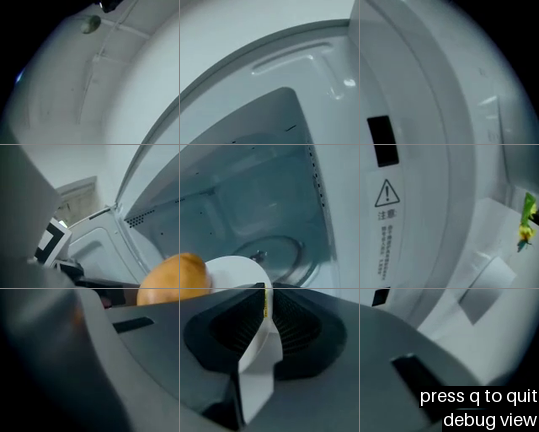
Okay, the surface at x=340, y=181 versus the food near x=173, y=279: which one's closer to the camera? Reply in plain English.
The surface at x=340, y=181, I think.

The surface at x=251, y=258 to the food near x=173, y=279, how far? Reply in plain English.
I get 169 mm.

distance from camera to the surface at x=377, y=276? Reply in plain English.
I'd say 63 mm.

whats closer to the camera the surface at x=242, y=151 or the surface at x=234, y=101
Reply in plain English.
The surface at x=234, y=101, I think.

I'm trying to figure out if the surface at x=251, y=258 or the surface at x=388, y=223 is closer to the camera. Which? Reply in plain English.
It's the surface at x=388, y=223.

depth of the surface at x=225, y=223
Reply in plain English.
The camera is 398 mm from the surface at x=225, y=223.

